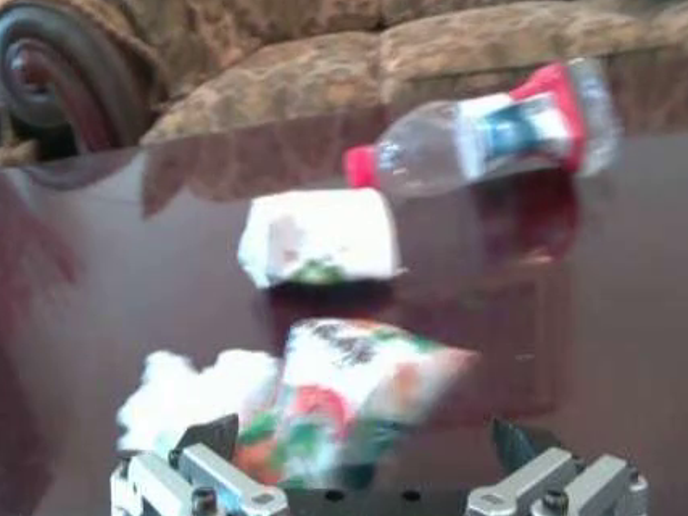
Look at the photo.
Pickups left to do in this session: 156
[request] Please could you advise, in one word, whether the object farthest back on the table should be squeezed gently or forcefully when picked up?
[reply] Gently
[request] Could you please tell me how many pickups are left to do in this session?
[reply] 156 pickups
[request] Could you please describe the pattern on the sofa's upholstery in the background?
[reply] The sofa has a mottled, floral-looking pattern in brown and tan tones.
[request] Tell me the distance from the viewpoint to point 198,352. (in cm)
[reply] 34.5 cm
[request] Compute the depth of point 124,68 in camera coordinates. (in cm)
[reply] 118.7 cm
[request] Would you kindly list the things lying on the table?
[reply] There is a clear plastic bottle with a red cap, a white rounded item that looks like a paper cup or roll, a colourful printed wrapper and a crumpled white tissue-like item.
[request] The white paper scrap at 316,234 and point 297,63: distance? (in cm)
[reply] 97.2 cm
